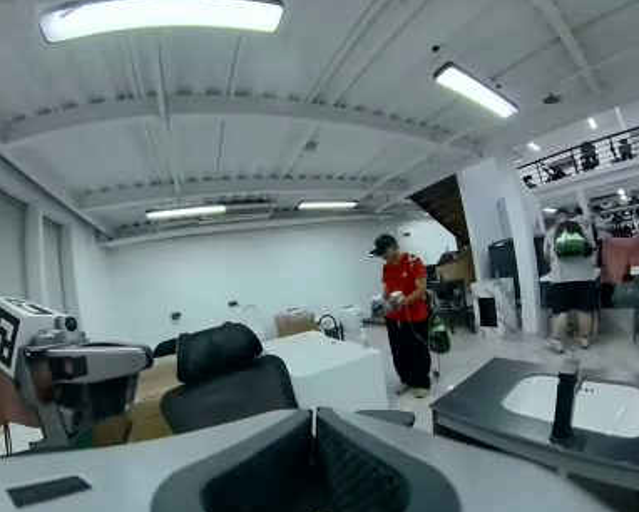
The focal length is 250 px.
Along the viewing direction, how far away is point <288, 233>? 544 centimeters
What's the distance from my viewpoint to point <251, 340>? 98 centimeters
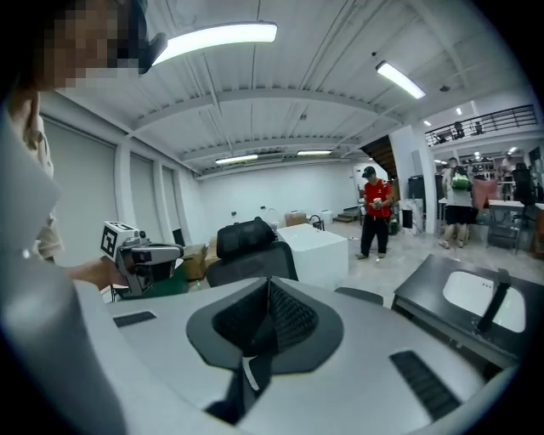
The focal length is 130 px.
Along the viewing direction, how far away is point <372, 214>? 175 centimeters
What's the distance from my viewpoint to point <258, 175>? 471 centimeters
